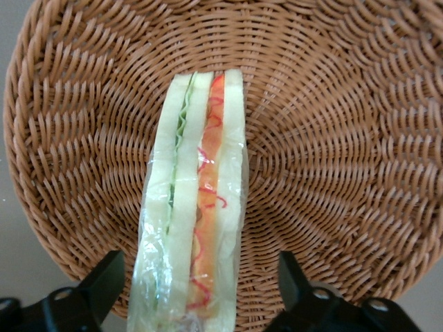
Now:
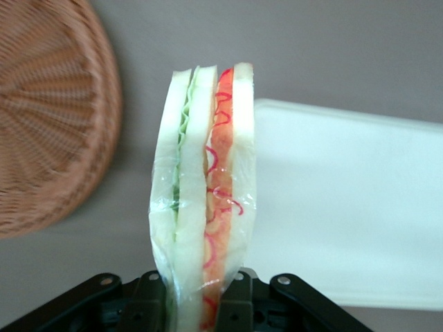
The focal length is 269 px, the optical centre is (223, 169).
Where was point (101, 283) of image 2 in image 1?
on the gripper
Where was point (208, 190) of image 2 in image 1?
moved
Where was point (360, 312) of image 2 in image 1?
out of view
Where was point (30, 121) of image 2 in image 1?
[277, 203]
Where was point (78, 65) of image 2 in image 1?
[368, 142]
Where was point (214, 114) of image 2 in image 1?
moved
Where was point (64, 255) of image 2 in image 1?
out of view
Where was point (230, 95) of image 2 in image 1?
moved
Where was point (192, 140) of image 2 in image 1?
moved
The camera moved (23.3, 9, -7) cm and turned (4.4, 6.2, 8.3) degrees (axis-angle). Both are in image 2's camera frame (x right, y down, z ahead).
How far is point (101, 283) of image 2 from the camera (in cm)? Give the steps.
Match in image 1: it moves with the camera, so can't triangulate
Estimated depth ≈ 11.0 cm
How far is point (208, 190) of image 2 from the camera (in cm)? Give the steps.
Match in image 1: it moved, so can't triangulate
Estimated depth ≈ 11.0 cm
